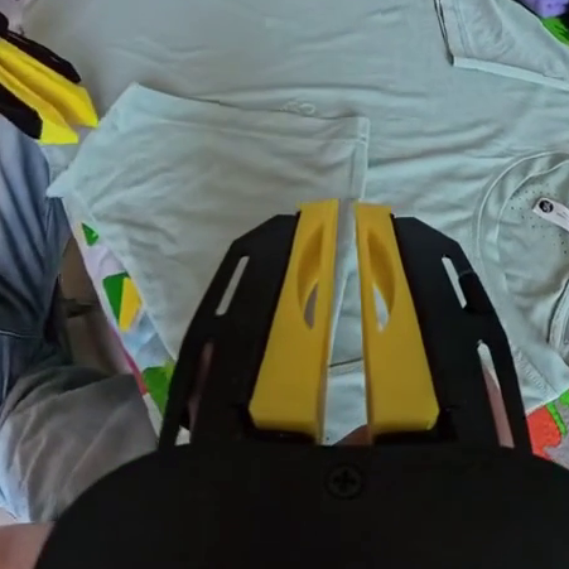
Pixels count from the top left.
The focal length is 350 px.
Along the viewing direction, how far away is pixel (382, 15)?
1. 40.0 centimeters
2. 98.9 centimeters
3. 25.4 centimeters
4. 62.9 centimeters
1

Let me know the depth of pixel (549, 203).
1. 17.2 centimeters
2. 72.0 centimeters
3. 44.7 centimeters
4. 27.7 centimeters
4

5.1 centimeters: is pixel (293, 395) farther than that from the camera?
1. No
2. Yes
2

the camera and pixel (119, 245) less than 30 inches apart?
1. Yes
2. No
1

